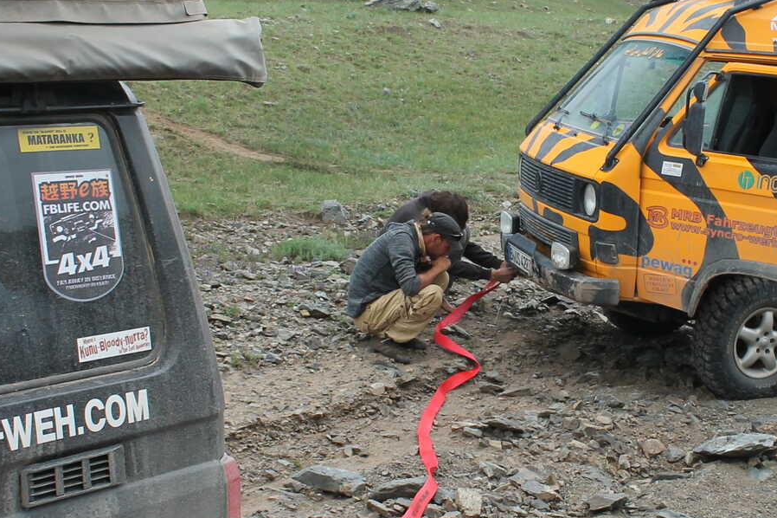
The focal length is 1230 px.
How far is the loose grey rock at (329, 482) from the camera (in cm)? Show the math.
Edge pixels: (293, 474), (365, 489)
Physical size: about 39.7 cm
Size in the image = sqrt((365 - 293)^2 + (489 - 474)^2) = 74 px
Depth = focal length * physical size / size in the image = 1230 * 39.7 / 74 = 659.9 cm
